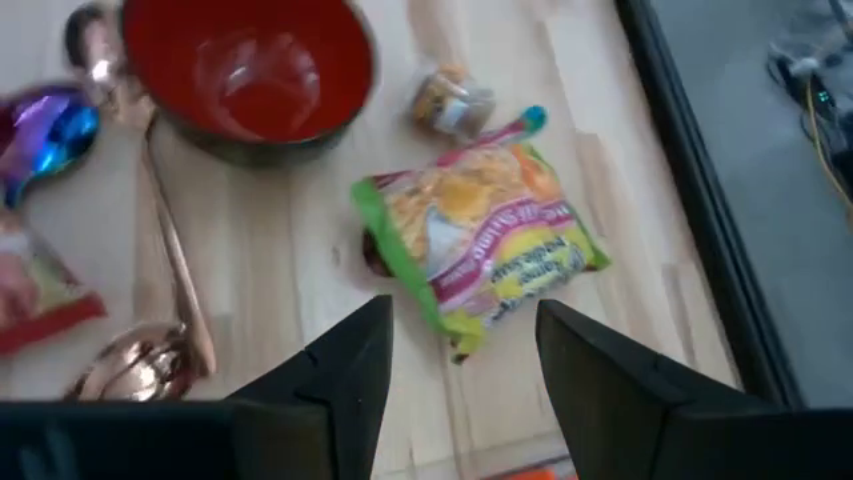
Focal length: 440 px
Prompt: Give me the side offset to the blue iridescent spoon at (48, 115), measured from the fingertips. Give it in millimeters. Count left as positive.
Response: 200

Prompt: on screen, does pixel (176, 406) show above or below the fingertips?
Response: below

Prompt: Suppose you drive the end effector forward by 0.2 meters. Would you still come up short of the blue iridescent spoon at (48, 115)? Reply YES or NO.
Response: NO

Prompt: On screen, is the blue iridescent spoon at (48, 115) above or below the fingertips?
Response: above

